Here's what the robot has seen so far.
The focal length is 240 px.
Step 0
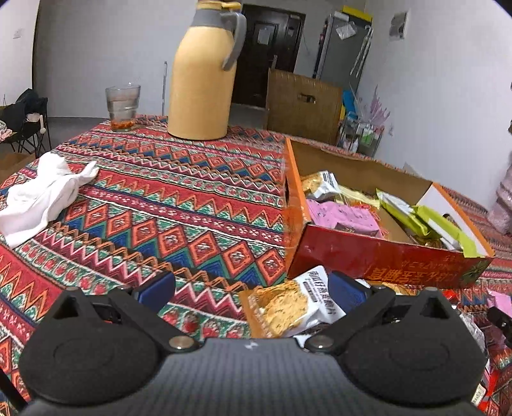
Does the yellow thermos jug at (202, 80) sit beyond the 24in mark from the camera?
no
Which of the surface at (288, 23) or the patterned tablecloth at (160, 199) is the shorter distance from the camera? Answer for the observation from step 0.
the patterned tablecloth at (160, 199)
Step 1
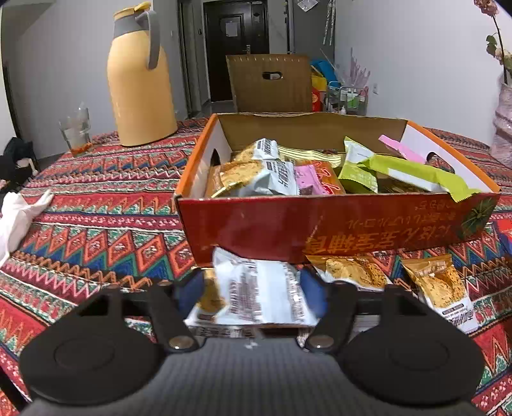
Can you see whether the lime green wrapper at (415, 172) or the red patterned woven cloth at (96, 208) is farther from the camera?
the red patterned woven cloth
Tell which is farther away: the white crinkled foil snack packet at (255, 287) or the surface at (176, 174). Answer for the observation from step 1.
the surface at (176, 174)
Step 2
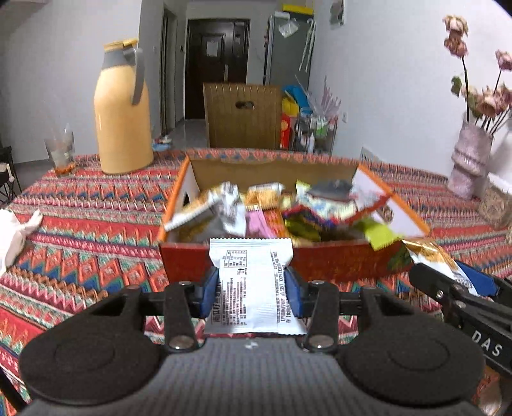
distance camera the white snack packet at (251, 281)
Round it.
approx. 5in
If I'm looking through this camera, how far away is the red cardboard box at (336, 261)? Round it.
approx. 9in
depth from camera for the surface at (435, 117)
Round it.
approx. 30in
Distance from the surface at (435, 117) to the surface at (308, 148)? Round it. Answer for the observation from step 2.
approx. 51in
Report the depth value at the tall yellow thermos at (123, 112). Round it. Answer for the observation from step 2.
approx. 17in
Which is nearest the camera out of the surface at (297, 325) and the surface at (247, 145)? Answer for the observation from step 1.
the surface at (297, 325)
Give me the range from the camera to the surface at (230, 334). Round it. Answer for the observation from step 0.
approx. 7in
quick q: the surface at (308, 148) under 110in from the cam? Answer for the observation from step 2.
yes
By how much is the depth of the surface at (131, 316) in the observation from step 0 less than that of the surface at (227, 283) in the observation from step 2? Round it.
3in
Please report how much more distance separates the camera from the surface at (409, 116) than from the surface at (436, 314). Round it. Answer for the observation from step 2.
approx. 29in
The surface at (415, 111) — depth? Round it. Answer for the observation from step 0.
approx. 50in
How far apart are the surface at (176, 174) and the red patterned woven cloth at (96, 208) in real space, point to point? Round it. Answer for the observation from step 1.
approx. 5in
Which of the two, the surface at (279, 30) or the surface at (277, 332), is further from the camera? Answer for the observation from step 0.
the surface at (279, 30)
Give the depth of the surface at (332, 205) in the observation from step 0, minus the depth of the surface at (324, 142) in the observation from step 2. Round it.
-69in
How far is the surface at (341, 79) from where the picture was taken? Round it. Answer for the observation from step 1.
approx. 86in
